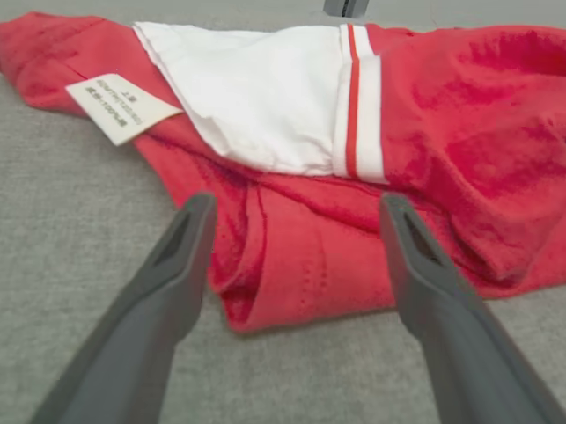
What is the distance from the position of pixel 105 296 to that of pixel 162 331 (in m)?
0.053

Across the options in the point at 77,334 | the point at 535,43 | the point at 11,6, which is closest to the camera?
the point at 77,334

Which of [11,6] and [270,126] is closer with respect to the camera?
[270,126]

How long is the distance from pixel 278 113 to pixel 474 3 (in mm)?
574

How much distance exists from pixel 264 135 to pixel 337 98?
35 mm

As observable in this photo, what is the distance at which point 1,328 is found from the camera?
11.2 cm

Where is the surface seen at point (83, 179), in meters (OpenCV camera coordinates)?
(-0.066, -0.011, 0.147)

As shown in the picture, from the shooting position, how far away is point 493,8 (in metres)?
0.591

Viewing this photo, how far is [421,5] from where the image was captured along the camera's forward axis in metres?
0.576

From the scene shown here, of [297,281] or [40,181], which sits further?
[40,181]

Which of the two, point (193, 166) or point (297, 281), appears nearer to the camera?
point (297, 281)

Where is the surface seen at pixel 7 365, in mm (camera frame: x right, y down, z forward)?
(-64, 36, 107)

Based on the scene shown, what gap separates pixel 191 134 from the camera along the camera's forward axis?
0.154 meters

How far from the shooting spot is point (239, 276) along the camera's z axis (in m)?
0.120

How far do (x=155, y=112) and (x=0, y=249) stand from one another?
0.210ft

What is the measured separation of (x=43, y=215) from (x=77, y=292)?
0.031 m

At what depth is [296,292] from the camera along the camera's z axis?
0.119 metres

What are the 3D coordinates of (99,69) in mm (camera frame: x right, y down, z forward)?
(-72, -56, 171)

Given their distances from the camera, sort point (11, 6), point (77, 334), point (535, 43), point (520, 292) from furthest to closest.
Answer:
point (11, 6), point (535, 43), point (520, 292), point (77, 334)

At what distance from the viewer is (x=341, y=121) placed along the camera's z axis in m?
0.155

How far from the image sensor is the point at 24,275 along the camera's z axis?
0.400ft

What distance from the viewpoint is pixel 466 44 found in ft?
0.552

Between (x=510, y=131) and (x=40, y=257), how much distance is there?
15.0cm
